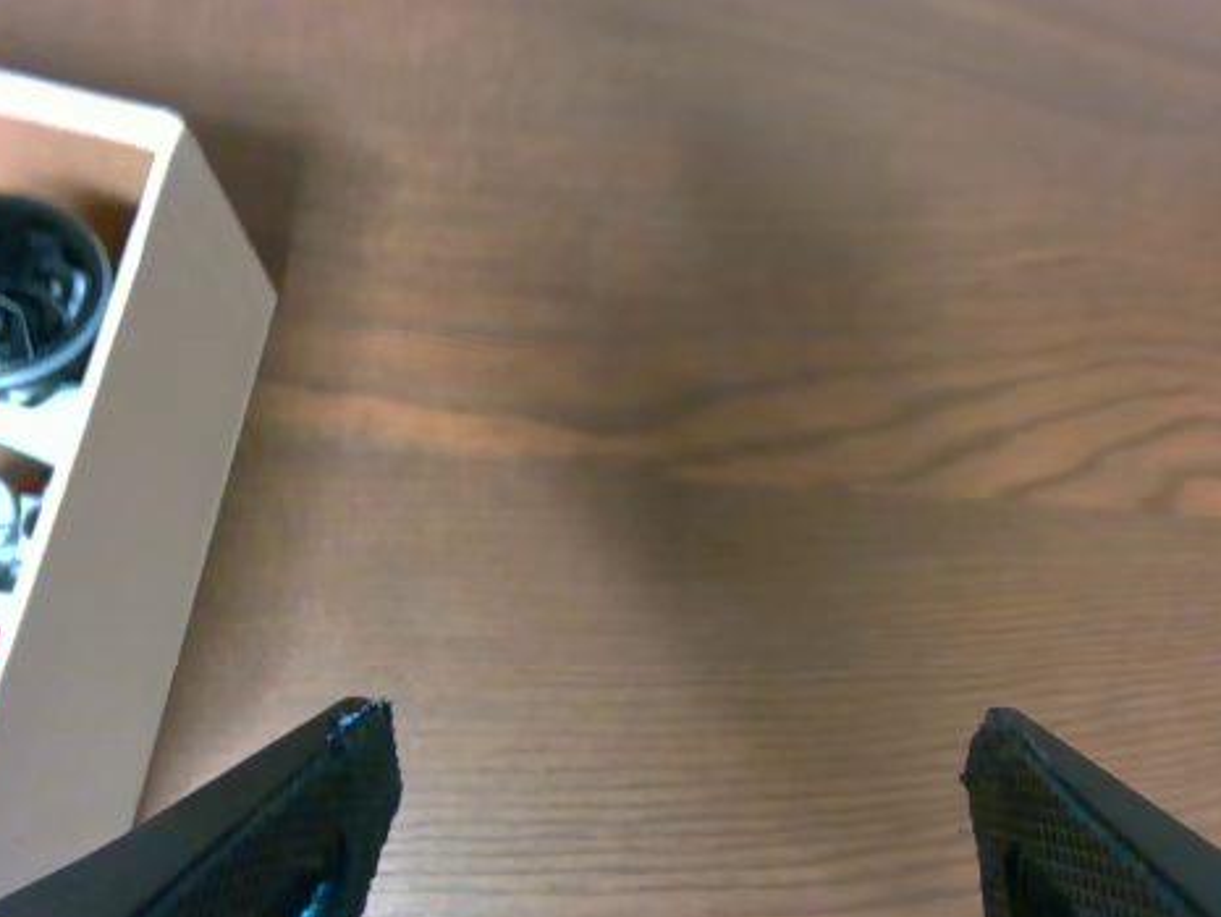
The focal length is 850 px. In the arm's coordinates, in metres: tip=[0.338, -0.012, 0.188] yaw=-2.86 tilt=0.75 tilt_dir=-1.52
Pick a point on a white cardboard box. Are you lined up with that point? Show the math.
White cardboard box: pixel (137, 436)
Going straight down, the gripper lands at: (551, 742)
Gap right in the picture ≈ -0.110 m
Gap up in the picture ≈ 0.072 m
Picture right, in the arm's axes = (cos(yaw), sin(yaw)) = (cos(-2.86), sin(-2.86)) = (-0.961, -0.278)
Picture up, in the arm's axes = (-sin(yaw), cos(yaw)) = (0.278, -0.961)
Move = gap right × picture right + gap up × picture up = -0.110 × (-0.961, -0.278) + 0.072 × (0.278, -0.961) = (0.126, -0.039) m
Target = tip + move = (0.338, -0.012) + (0.126, -0.039) = (0.464, -0.051) m
Length of the move = √(0.126² + (-0.039)²) = 0.132 m
Lined up (within 0.02 m)? 0.132 ≥ 0.02, so no
